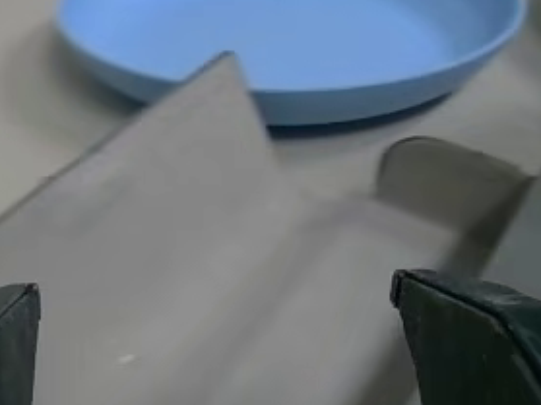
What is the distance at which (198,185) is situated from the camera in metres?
0.216

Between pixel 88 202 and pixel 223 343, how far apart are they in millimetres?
49

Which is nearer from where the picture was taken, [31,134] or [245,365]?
[245,365]

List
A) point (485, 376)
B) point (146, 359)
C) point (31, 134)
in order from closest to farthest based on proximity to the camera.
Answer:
point (485, 376)
point (146, 359)
point (31, 134)

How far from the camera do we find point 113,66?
0.275 meters

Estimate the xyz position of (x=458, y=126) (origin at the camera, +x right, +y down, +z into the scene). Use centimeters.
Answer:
(6.6, -2.7, 28.8)

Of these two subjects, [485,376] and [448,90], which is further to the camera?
[448,90]

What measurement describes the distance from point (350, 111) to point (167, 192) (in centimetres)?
8.3

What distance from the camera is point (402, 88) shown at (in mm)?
263

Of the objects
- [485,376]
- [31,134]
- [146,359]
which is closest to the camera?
[485,376]

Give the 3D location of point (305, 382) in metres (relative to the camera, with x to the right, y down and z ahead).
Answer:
(0.008, 0.043, 0.184)

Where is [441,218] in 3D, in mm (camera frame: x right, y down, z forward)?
(47, 5, 228)

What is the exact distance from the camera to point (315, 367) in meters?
0.188

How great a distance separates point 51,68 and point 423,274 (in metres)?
0.249

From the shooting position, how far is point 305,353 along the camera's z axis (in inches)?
7.53

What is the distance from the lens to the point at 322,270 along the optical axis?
0.215m

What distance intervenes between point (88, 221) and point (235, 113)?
0.065 meters

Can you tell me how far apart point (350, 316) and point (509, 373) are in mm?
123

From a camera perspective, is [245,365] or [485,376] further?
[245,365]

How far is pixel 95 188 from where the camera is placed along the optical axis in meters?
0.181

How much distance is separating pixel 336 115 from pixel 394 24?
112 mm

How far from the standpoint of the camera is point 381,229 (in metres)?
0.231

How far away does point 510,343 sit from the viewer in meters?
0.080
